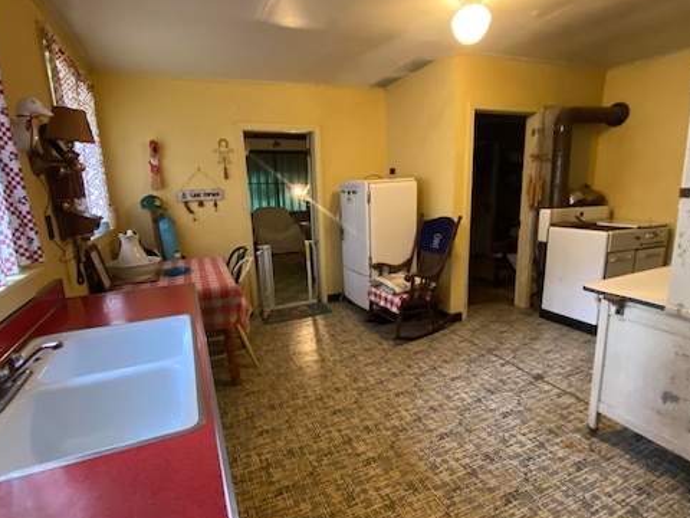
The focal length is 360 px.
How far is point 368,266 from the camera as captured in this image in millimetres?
3595

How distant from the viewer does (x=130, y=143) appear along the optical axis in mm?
3275

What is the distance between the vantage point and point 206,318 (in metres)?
2.20

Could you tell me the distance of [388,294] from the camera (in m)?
3.26

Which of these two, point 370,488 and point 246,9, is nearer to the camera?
point 370,488

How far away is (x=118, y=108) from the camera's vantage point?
321 centimetres

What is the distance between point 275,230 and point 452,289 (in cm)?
436

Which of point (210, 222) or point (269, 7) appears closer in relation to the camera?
point (269, 7)

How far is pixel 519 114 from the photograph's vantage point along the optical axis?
3627mm

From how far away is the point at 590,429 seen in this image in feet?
6.43

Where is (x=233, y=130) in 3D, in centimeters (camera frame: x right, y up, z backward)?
(-113, 129, -359)

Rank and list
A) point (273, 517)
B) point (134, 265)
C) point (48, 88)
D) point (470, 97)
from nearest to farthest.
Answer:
point (273, 517)
point (48, 88)
point (134, 265)
point (470, 97)

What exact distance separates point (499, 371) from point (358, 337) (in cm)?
118

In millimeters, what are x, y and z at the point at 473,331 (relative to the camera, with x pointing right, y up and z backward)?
(1153, -663, -3295)

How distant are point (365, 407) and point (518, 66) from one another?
3.24 meters

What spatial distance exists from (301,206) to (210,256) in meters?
4.66

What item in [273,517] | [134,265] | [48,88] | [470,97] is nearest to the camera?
[273,517]

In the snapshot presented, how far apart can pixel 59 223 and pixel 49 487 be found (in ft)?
5.21

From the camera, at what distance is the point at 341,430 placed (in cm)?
200

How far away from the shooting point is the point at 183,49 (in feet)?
8.96

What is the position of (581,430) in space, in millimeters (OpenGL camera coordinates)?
(1265, -928, -1974)

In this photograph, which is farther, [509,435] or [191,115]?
[191,115]

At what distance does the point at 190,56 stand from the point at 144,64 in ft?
1.51
